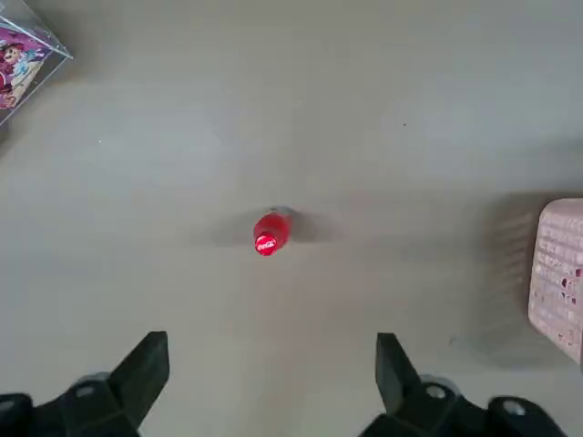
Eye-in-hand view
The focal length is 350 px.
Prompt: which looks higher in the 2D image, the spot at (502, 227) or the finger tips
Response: In the 2D image, the spot at (502, 227) appears higher than the finger tips.

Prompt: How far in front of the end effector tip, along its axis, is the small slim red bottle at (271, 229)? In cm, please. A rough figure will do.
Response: That'd be 31 centimeters.

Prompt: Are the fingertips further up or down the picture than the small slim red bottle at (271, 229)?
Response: The fingertips are further down in the picture.

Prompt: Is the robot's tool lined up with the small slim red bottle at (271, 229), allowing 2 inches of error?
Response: Yes.

